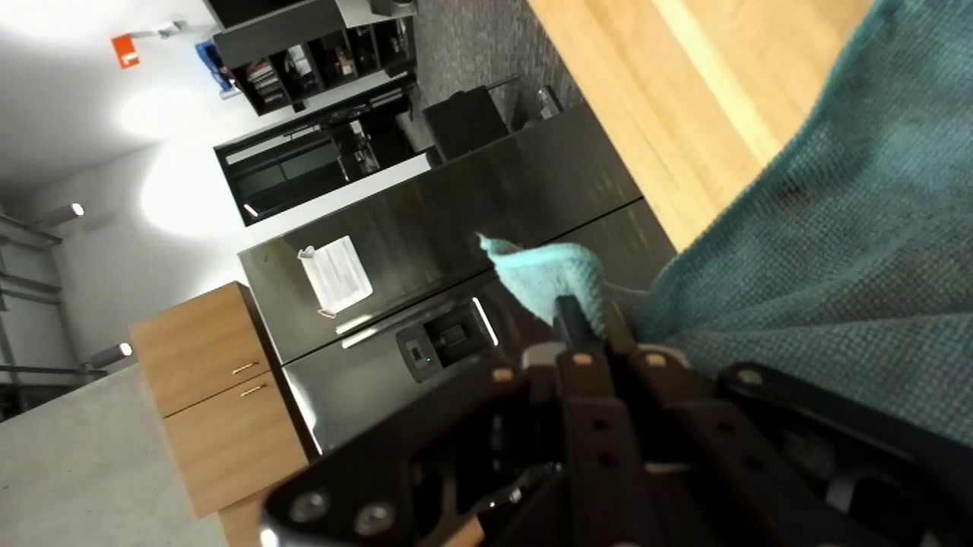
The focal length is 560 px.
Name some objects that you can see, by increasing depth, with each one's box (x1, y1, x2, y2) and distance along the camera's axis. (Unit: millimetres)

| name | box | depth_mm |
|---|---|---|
| stainless steel refrigerator | [240, 106, 674, 452] | 2066 |
| white paper sheet | [298, 236, 373, 318] | 2069 |
| wooden cabinet | [163, 372, 306, 517] | 2265 |
| wooden cabinet | [130, 283, 269, 416] | 2339 |
| black office chair | [423, 75, 562, 162] | 2816 |
| orange sign | [111, 35, 140, 69] | 3982 |
| black shelf | [214, 6, 414, 115] | 4685 |
| black shelf | [214, 74, 417, 226] | 5231 |

